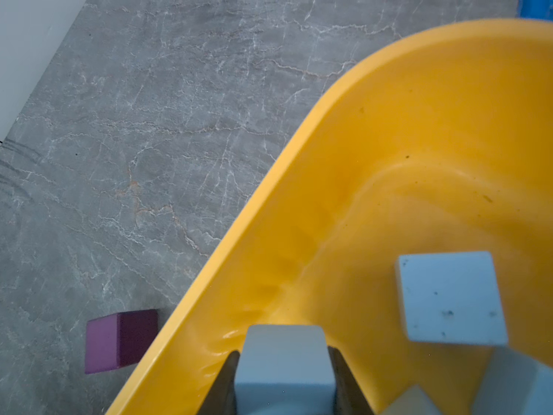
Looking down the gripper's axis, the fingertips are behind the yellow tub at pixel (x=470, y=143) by 4.6 centimeters.
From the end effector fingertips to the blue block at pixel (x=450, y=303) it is 6.4 centimeters.
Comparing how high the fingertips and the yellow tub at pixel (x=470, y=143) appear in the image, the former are lower.
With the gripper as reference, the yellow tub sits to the right.
